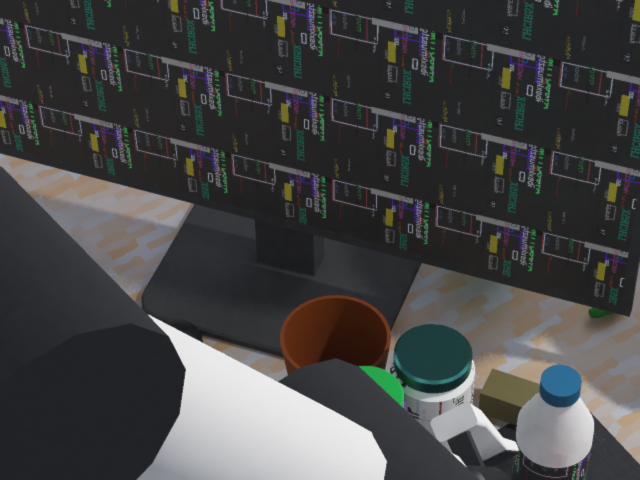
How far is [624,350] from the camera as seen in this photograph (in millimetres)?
1562

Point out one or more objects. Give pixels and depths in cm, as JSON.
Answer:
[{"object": "monitor", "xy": [344, 143], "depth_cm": 146.6}]

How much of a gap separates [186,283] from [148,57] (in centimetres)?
23.1

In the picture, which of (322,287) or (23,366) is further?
(322,287)

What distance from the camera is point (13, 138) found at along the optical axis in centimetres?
161.4

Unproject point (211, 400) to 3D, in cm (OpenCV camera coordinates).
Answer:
(-4.3, 6.4, 72.4)

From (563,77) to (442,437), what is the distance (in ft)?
1.219

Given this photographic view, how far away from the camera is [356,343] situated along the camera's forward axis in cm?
148.4

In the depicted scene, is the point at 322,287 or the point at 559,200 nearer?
the point at 559,200

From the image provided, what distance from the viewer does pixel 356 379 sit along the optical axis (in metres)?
0.863

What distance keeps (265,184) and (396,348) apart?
0.223 m

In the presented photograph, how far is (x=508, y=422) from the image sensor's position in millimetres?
1507

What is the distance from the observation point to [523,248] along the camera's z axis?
1.477m

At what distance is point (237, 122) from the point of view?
1.494 meters

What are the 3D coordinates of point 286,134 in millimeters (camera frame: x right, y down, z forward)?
(-27, -86, 1483)

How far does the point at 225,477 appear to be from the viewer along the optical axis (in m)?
0.732

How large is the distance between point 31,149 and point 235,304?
230 millimetres

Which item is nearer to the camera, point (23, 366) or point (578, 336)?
point (23, 366)
